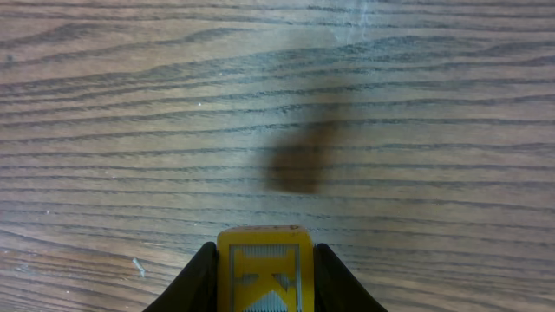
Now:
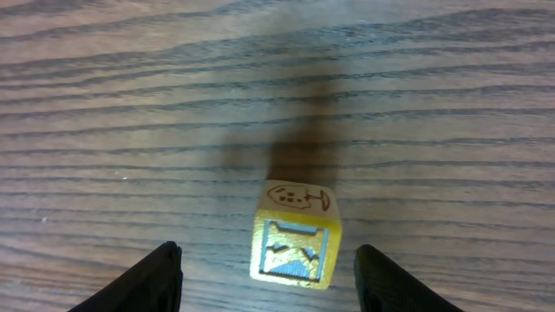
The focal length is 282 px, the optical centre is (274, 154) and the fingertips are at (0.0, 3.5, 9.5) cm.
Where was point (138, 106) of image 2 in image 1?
[123, 116]
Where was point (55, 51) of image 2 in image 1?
[58, 72]
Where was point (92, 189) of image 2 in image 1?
[87, 186]
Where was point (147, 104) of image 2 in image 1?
[131, 115]
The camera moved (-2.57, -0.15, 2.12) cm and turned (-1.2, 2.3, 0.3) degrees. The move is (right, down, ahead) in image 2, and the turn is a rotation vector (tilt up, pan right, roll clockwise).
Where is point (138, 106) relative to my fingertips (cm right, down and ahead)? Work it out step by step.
Same point in image 1: (123, 116)
Lens distortion: small
Corrected for the turn = (123, 116) rotated by (1.2, -2.3, -0.3) degrees = (107, 110)
Parallax in x = 107 - 138 = -31 px
Pixels from centre = 107 - 274 = -167 px
Depth = (focal length · move right - pixels from centre · move ahead) / parallax = (282 · (-2.57) - (-167) · 2.12) / (-31) = (-724.74 - (-354.04)) / (-31) = -370.7 / (-31) = 12.0 cm
Right of the camera = (x - centre x) · depth / focal length = (138 - 274) · 12.0 / 282 = -5.8 cm
Down from the camera = (y - centre y) · depth / focal length = (106 - 154) · 12.0 / 282 = -2.0 cm
Offset = (right, down, depth) - fingertips = (-5.8, -2.0, 12.0) - (0.0, 3.5, 9.5) = (-5.8, -5.5, 2.5) cm
Between the fingers? no
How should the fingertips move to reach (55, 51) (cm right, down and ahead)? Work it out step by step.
Same point in image 1: (58, 72)
Lens distortion: small, but the shift is too small to rely on once the turn is undone
Depth ≈ 12.0 cm
Right of the camera = (x - centre x) · depth / focal length = (55 - 274) · 12.0 / 282 = -9.3 cm
Down from the camera = (y - centre y) · depth / focal length = (51 - 154) · 12.0 / 282 = -4.4 cm
Offset = (right, down, depth) - fingertips = (-9.3, -4.4, 12.0) - (0.0, 3.5, 9.5) = (-9.3, -7.9, 2.5) cm
Between the fingers? no
